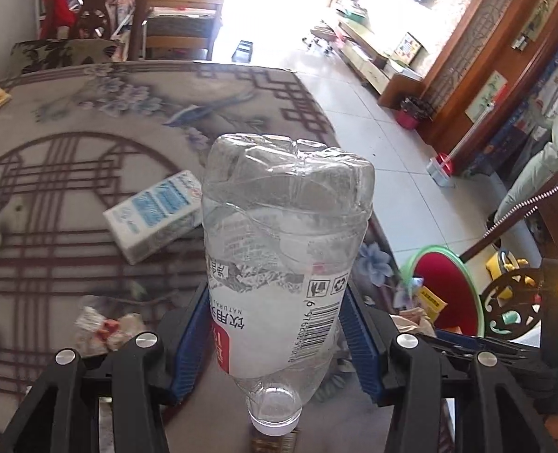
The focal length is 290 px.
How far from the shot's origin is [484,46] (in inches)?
57.36

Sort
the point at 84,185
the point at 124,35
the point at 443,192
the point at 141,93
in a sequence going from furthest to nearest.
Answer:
the point at 443,192, the point at 124,35, the point at 141,93, the point at 84,185

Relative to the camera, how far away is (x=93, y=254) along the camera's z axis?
26.6 cm

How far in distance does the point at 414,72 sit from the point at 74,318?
9.571 feet

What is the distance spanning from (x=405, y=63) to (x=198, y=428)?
3103mm

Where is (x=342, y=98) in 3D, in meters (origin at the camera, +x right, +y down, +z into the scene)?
(0.541, -1.093, 2.232)

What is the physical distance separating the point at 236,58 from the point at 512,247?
288.6 cm

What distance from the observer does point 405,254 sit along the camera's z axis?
4.749 ft

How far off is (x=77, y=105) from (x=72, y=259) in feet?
0.977

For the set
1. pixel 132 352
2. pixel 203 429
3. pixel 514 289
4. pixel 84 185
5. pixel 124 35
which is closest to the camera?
pixel 132 352

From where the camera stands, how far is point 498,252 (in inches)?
60.95

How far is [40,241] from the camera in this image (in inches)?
9.75

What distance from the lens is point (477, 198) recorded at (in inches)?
82.10

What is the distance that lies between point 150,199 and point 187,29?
78.04 inches

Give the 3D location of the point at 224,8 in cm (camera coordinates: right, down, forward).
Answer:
(-38.5, -154.5, 157.4)

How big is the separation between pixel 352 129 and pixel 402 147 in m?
0.456

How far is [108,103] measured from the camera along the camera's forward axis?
0.394 meters

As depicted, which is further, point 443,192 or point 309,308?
point 443,192

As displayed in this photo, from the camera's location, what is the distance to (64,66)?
19.05 inches

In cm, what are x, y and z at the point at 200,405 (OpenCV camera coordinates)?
(-7.2, 16.7, 22.2)

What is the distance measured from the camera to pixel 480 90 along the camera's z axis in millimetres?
1668

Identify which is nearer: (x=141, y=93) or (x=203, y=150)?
(x=203, y=150)

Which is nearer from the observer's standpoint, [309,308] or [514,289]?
[309,308]
